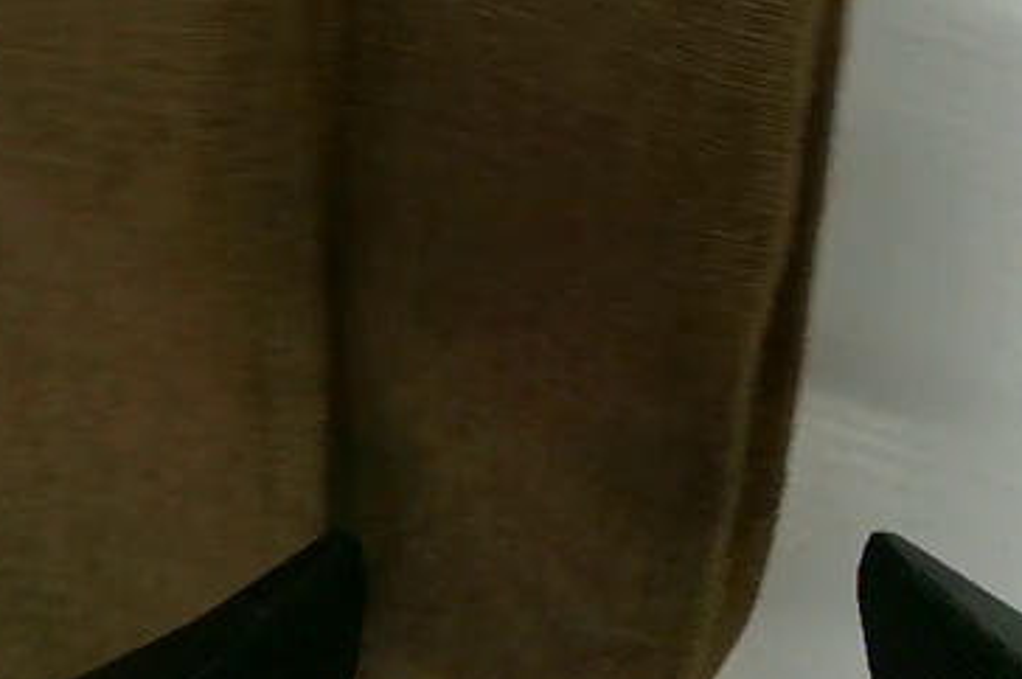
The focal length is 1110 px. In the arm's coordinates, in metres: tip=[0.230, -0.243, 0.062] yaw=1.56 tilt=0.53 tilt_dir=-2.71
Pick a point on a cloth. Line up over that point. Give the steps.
Cloth: at (329, 127)
Spot straight below the gripper: (643, 499)
Offset right in the image ≈ -0.047 m
Offset up in the image ≈ 0.054 m
Image right, in the arm's axes = (cos(yaw), sin(yaw)) = (cos(1.56), sin(1.56)) = (0.011, 1.000)
Image up, in the arm's axes = (-sin(yaw), cos(yaw)) = (-1.000, 0.011)
Move = offset right · image right + offset up · image up = -0.047 · (0.011, 1.000) + 0.054 · (-1.000, 0.011) = (-0.055, -0.046) m
Goal = tip + move = (0.230, -0.243) + (-0.055, -0.046) = (0.175, -0.289) m
Distance to move = √((-0.055)² + (-0.046)²) = 0.072 m
Lined up to begin with (within 0.02 m)? 0.072 ≥ 0.02, so no
